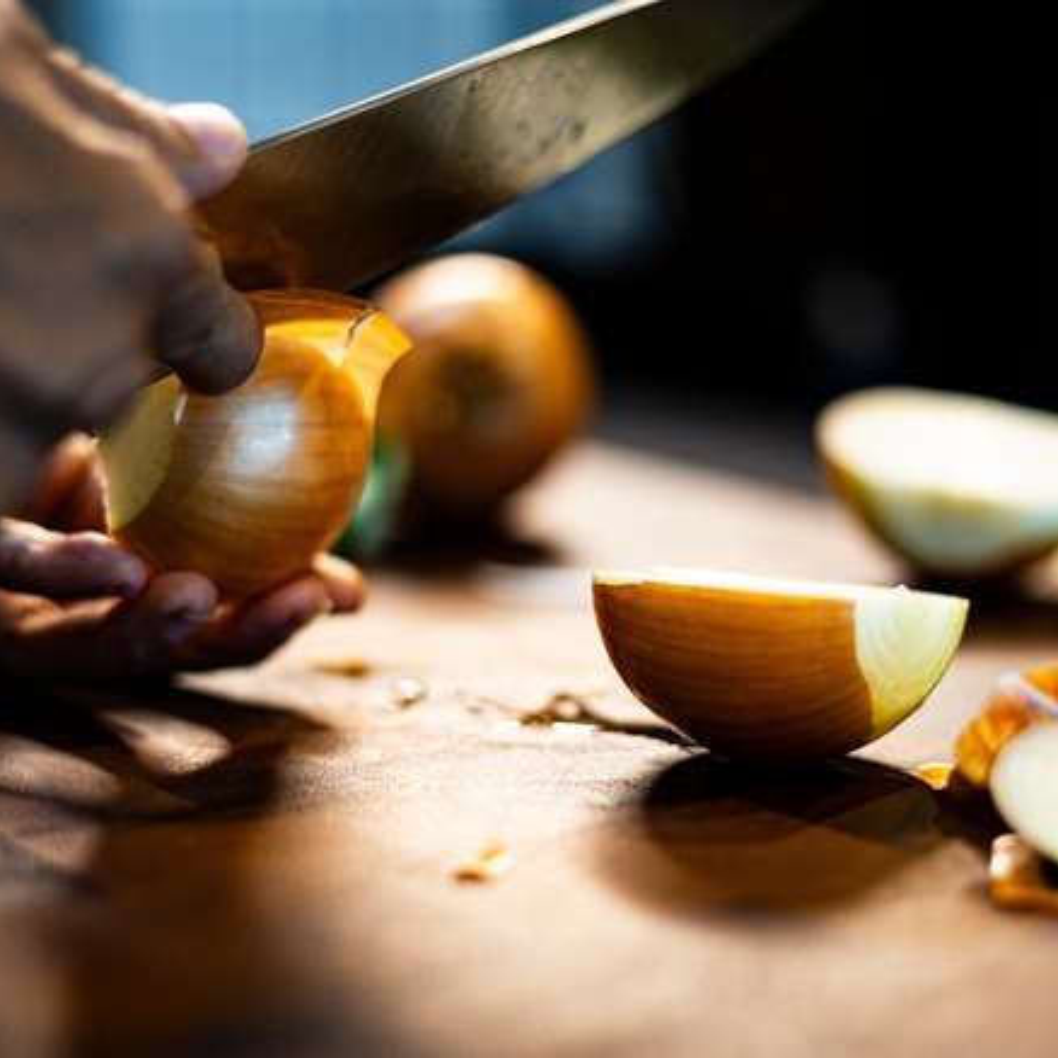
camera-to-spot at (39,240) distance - 496 mm
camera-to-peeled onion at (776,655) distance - 573 mm
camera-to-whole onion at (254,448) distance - 612 mm
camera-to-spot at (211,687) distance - 659 mm
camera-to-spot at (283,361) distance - 619 mm
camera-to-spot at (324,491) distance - 625 mm
